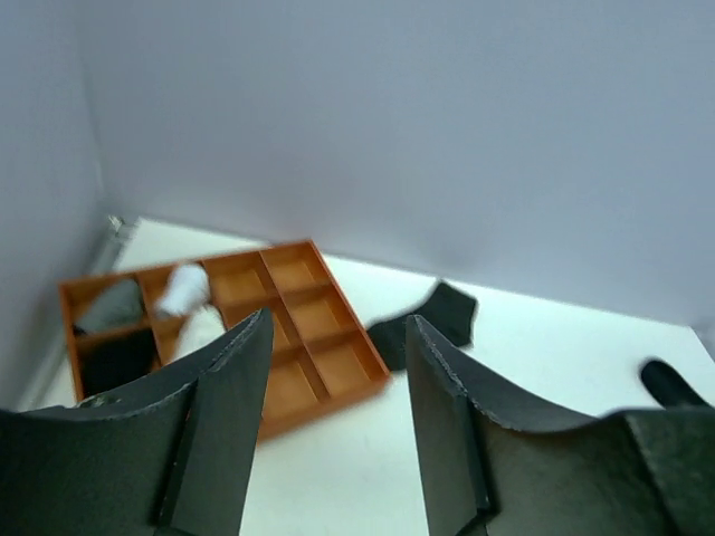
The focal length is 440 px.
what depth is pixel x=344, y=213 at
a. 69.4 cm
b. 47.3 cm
a
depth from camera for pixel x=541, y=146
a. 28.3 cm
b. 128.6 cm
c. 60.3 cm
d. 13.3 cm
c
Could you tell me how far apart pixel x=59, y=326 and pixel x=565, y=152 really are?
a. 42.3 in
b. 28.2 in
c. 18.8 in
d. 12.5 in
b
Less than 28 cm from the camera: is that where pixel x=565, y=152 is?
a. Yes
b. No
b
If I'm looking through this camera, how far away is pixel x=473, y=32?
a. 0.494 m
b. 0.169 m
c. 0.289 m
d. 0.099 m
a
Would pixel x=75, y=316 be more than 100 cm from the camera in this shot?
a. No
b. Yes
a
